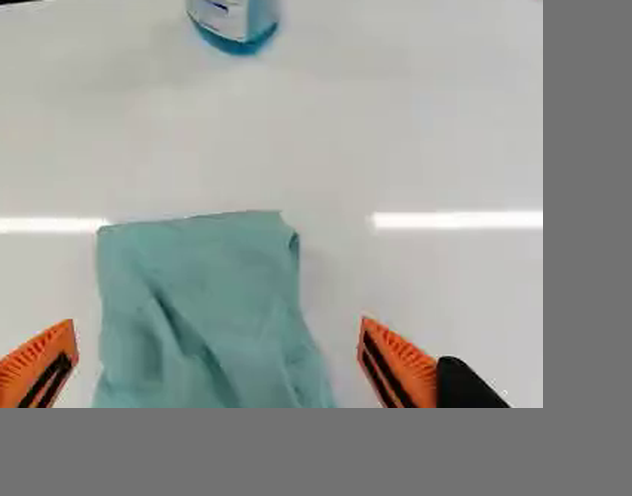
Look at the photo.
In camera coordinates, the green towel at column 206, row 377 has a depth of 23.3 centimetres.
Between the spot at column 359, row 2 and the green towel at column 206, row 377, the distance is 44.1 centimetres.
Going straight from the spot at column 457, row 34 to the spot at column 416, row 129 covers 13.5 centimetres.
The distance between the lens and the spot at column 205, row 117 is 38.1 centimetres.
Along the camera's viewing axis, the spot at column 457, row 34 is 43.8 centimetres out.
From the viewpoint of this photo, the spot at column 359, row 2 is 46.0 centimetres away.
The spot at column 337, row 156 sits 36.5 centimetres from the camera.
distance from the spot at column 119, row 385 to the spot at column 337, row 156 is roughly 28.2 centimetres
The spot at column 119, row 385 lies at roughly 24.2 centimetres from the camera.
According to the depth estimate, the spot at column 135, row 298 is 26.2 centimetres from the camera.
